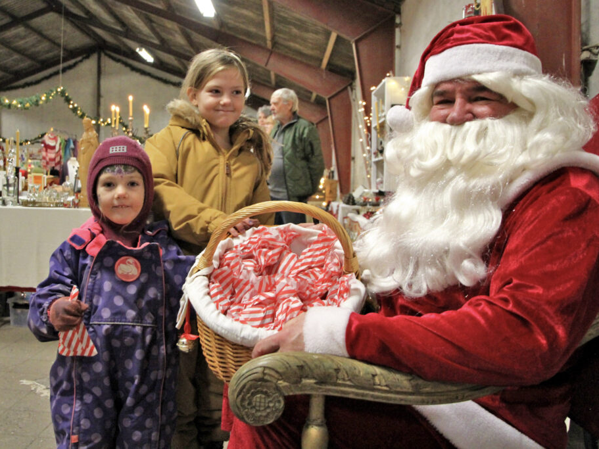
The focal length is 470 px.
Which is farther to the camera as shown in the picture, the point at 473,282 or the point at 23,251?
the point at 23,251

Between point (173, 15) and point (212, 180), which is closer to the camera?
point (212, 180)

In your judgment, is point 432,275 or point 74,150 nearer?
point 432,275

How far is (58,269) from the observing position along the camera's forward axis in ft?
4.64

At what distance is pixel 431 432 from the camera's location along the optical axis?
3.02 ft

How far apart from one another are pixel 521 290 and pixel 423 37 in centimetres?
390

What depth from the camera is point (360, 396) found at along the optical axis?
2.62ft

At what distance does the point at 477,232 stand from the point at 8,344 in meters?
3.17

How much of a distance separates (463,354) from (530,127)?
563 mm

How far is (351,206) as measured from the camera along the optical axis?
4.36m

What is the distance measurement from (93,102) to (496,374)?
15727mm

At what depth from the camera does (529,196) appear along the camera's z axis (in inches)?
37.3

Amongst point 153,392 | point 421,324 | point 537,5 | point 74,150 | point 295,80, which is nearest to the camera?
point 421,324

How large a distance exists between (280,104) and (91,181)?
251cm

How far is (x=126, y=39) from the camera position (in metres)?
12.6

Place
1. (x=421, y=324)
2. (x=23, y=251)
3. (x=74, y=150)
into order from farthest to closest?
1. (x=74, y=150)
2. (x=23, y=251)
3. (x=421, y=324)

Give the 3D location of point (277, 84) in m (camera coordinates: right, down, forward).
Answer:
(-0.49, -3.08, 10.28)

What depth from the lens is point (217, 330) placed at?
41.5 inches

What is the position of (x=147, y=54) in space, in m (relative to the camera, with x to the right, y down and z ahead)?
(-3.93, -4.39, 12.16)

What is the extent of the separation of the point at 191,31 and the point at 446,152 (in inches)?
325

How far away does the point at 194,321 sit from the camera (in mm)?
1544

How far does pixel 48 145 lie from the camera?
10137 mm

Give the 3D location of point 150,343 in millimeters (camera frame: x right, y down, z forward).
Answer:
(-458, 367, 1450)
